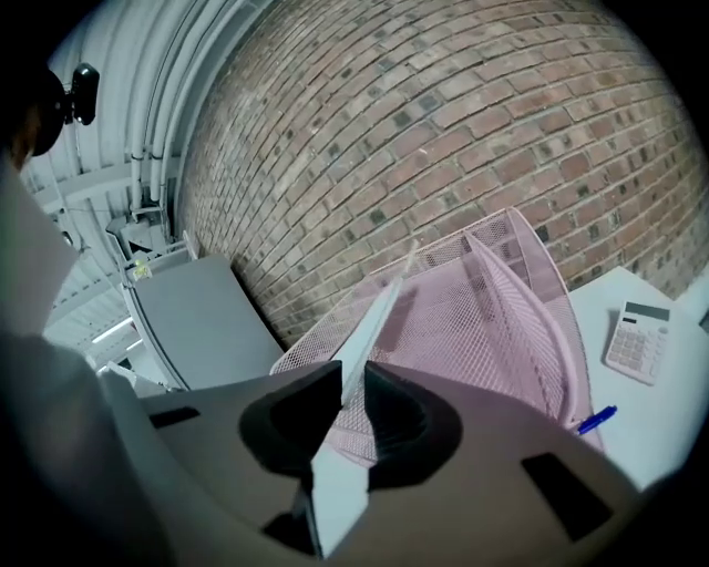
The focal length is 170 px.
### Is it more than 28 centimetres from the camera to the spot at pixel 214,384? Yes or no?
yes

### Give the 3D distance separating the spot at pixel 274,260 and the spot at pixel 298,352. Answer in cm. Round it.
60 centimetres

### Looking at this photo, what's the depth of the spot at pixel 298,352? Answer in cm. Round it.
19 centimetres

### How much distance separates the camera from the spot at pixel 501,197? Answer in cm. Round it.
28 centimetres

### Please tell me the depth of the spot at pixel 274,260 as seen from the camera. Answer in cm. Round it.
69 centimetres

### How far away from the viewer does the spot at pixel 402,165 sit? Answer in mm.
348 millimetres

